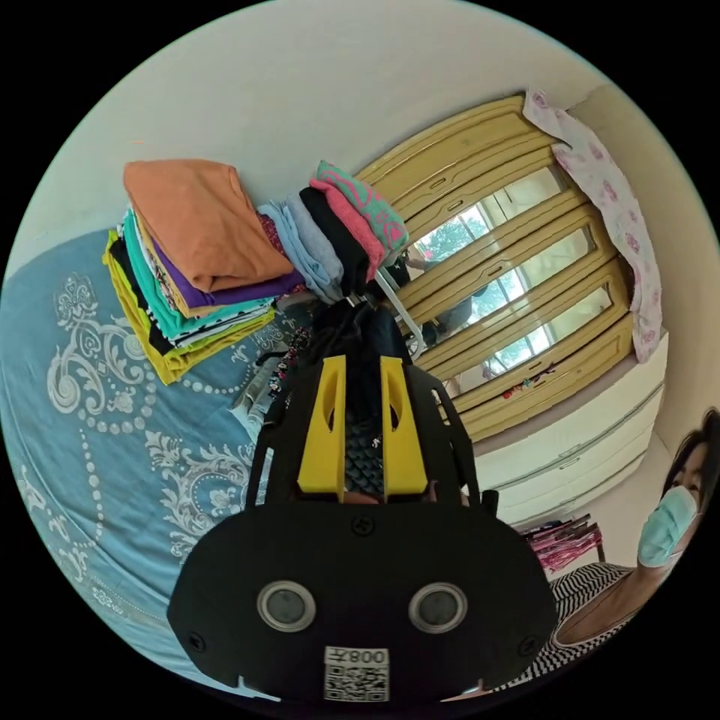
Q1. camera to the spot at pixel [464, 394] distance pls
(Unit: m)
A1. Roughly 1.679 metres

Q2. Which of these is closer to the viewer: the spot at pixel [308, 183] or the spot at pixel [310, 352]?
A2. The spot at pixel [310, 352]

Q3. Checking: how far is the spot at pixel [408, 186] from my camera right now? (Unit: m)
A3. Roughly 1.017 metres

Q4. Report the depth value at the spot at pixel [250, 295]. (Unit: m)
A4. Roughly 0.438 metres

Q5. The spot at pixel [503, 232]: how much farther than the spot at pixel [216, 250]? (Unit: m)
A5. Roughly 0.633 metres

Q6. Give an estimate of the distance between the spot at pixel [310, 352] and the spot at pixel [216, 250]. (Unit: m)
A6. Roughly 0.281 metres

